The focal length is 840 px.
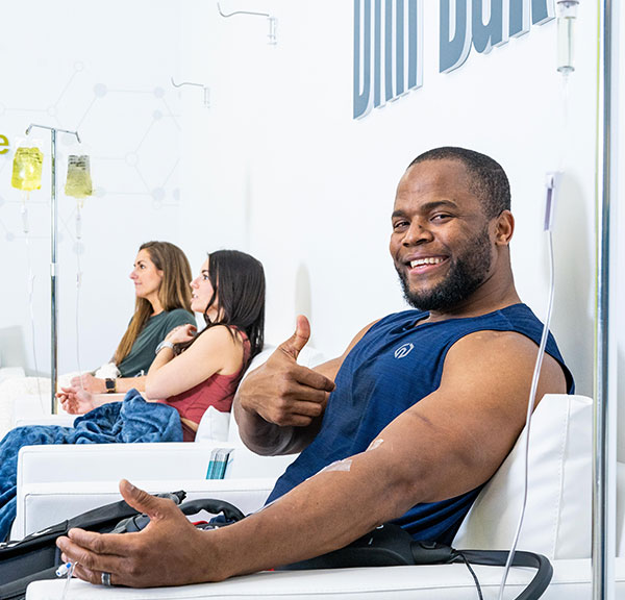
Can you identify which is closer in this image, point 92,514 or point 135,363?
point 92,514

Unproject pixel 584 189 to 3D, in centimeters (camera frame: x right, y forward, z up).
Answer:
(44, 135, 18)

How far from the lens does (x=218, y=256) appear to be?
2695 millimetres

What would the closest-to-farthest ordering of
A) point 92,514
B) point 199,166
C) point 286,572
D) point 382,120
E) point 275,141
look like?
point 286,572 < point 92,514 < point 382,120 < point 275,141 < point 199,166

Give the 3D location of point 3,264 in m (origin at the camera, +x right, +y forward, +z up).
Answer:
(-1.76, 4.80, 0.20)

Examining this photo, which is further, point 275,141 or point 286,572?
point 275,141

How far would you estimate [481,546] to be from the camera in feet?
3.83

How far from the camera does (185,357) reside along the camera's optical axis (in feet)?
8.11

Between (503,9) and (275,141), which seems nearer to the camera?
(503,9)

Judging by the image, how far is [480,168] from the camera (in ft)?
4.49

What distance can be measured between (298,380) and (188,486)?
1.60ft

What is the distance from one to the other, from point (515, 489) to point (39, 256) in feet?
13.8

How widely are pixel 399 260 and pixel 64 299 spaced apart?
149 inches

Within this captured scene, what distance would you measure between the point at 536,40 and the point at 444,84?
363mm

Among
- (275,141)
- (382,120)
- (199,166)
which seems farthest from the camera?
(199,166)

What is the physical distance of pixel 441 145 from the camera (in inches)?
72.7

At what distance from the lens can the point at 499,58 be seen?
1.60 meters

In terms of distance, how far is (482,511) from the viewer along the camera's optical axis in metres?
1.17

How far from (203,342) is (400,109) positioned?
3.00 ft

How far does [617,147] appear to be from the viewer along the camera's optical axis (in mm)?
772

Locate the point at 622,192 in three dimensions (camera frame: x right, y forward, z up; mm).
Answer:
(456, 1238, 159)

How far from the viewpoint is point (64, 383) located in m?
3.97

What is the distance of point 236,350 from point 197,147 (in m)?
2.45
